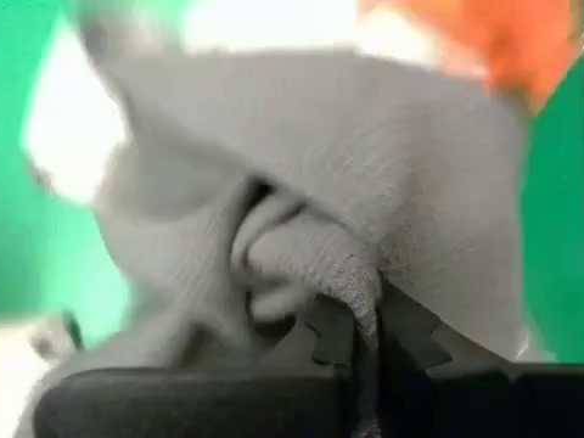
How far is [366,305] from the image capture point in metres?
0.08

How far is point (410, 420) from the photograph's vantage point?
0.06 m

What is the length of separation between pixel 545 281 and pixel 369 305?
350 mm

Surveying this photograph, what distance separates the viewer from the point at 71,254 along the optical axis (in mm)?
267

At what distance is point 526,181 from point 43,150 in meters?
0.41

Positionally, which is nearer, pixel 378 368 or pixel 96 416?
pixel 96 416

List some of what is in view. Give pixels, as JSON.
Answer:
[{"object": "dark grey towel", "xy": [325, 273]}]

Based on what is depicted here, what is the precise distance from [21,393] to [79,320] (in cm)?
4.8

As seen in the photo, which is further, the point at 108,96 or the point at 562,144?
the point at 562,144

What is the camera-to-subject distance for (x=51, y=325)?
249 mm

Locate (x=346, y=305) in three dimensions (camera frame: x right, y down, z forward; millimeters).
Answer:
(11, 18, 80)

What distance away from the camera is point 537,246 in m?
0.36

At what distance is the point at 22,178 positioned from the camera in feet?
0.89

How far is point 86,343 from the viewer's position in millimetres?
255

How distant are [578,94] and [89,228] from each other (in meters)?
0.51

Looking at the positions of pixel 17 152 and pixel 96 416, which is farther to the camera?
pixel 17 152

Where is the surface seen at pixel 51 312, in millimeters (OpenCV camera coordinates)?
(-151, 59, 255)

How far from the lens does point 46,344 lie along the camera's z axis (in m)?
0.24
